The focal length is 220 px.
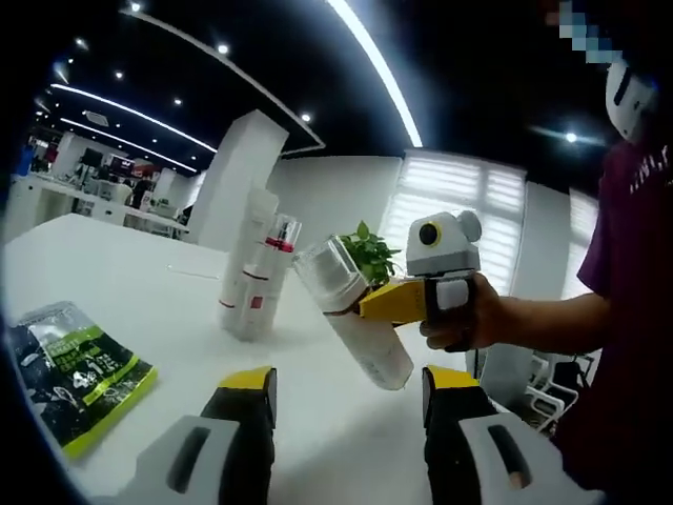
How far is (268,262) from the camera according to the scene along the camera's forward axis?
0.838 ft

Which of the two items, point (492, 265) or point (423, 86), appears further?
point (492, 265)

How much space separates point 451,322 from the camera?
0.612 ft

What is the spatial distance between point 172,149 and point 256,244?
19.961ft

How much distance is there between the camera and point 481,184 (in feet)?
7.22

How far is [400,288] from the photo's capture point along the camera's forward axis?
0.12m

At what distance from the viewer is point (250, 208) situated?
246mm

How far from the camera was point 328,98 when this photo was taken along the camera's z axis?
217.6 cm

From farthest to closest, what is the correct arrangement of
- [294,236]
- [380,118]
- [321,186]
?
[321,186]
[380,118]
[294,236]

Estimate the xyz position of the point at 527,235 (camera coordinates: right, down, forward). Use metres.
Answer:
(2.035, -0.348, 1.865)

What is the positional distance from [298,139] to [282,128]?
1.697ft

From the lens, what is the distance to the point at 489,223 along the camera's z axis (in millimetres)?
2120

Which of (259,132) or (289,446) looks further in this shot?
(259,132)

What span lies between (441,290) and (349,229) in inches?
108.07

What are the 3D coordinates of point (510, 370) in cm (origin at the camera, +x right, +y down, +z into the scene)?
(76.2, 48.4, 73.5)

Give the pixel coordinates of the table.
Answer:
(136,305)

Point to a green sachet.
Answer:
(68, 367)

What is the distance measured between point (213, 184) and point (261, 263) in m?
2.76

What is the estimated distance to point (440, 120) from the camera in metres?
2.02
